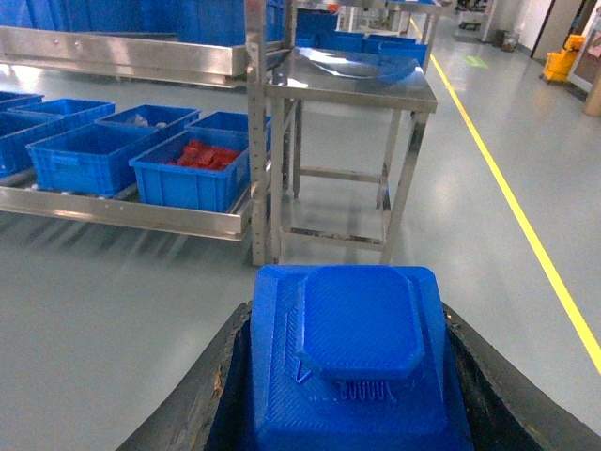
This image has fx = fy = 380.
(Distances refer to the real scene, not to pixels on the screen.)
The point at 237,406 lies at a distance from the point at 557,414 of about 6 centimetres.
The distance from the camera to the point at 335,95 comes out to 120 centimetres.
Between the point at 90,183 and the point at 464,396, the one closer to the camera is the point at 464,396.
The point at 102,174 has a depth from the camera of 138 centimetres.
